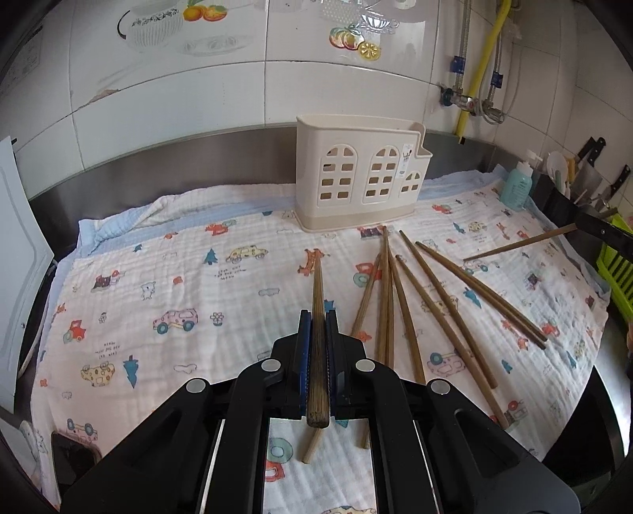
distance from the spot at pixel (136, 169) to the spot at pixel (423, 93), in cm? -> Around 54.3 centimeters.
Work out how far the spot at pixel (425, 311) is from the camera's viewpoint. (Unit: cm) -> Roughly 23.6 centimeters from the viewpoint.
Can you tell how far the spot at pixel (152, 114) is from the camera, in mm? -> I'd estimate 254 millimeters.
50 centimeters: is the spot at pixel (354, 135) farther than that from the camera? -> No.
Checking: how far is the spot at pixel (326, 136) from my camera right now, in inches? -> Its depth is about 9.3 inches.
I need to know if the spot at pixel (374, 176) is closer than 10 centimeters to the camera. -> No.
